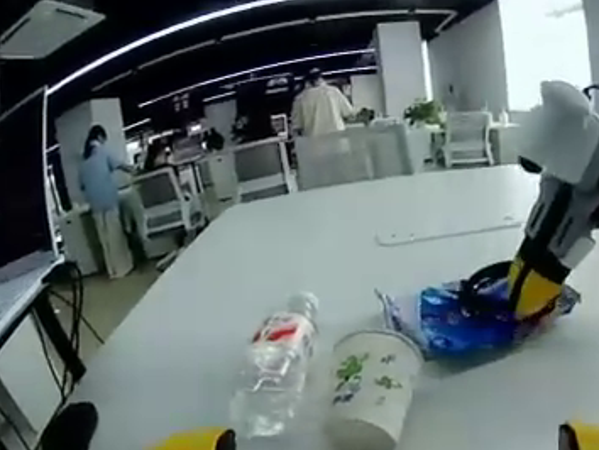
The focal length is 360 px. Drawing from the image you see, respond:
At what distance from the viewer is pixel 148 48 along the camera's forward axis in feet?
15.248

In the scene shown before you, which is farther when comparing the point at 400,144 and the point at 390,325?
the point at 400,144

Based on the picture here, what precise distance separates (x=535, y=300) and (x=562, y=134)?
14.9cm

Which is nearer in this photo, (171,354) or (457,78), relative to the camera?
(171,354)

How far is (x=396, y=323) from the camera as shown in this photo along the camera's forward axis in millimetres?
335

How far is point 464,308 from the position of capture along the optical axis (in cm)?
30.9

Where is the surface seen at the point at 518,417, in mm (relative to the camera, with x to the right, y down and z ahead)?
(158, 144, 202)

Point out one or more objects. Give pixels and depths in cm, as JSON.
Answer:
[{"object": "bottle", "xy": [276, 362], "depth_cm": 28.3}, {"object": "worktop", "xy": [555, 379], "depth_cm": 22.1}, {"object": "paper cup", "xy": [373, 393], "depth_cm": 20.9}]

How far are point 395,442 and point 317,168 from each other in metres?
1.219

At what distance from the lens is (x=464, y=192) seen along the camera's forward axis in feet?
2.754

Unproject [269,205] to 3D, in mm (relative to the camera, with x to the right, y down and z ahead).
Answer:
(-94, -61, 1123)

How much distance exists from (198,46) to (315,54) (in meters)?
2.047

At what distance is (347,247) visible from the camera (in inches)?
24.59

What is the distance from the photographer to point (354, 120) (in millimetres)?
2935

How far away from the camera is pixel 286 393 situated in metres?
0.271

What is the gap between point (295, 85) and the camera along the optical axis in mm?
3654

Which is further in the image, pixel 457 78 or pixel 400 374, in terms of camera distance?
pixel 457 78

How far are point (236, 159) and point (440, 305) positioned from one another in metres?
2.563
